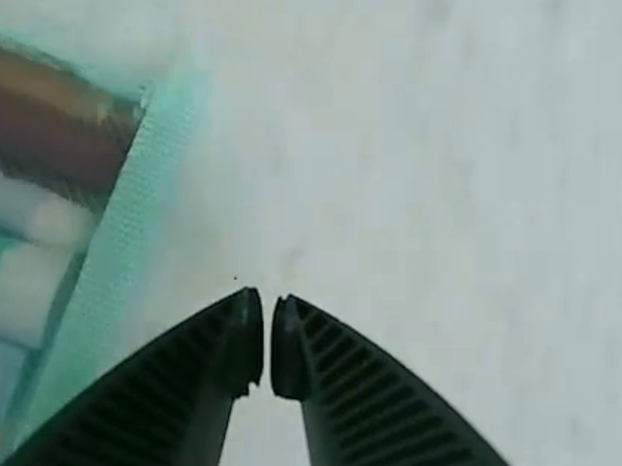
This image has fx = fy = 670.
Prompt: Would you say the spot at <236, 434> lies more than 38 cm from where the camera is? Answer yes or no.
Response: No.

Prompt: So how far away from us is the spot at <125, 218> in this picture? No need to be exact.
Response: 15 cm.

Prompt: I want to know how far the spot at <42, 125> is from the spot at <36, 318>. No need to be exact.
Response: 4 cm.

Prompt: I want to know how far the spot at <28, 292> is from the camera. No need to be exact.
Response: 15 cm.

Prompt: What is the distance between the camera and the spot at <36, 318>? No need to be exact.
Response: 15 cm.

